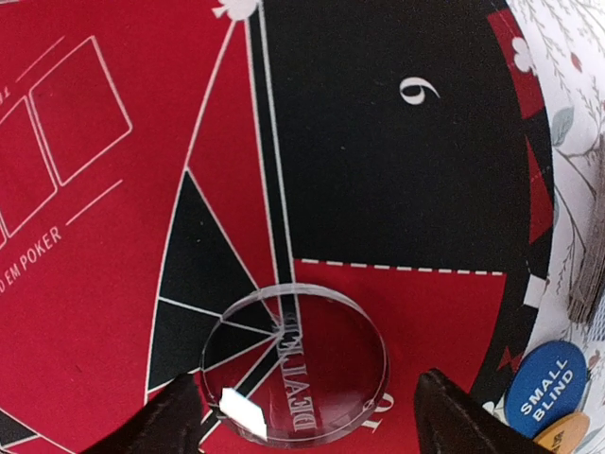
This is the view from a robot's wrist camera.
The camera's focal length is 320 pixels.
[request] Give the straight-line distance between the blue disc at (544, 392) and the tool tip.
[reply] about 0.109 m
